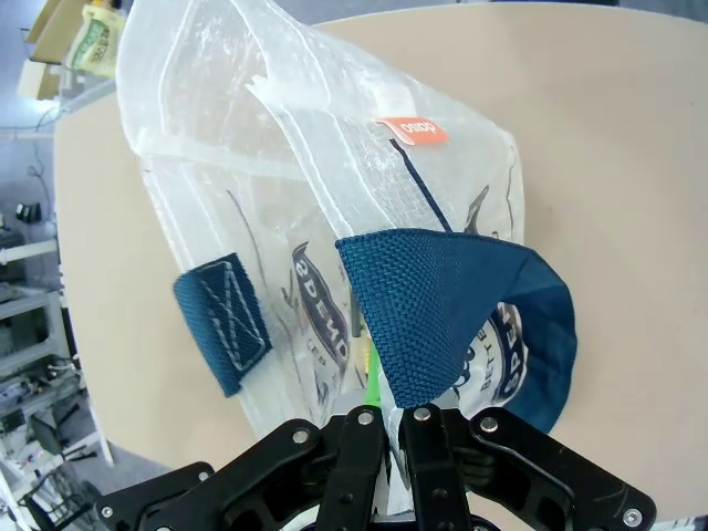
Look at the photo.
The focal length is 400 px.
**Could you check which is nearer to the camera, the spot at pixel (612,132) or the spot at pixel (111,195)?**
spot at pixel (612,132)

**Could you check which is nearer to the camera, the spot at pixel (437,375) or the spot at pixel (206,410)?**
spot at pixel (437,375)

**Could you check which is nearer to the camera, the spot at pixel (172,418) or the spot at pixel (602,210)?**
spot at pixel (602,210)

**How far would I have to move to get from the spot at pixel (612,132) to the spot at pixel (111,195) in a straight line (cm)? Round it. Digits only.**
67

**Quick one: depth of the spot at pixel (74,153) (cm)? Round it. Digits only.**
58

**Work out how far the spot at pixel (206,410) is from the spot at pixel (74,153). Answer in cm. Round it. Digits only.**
50

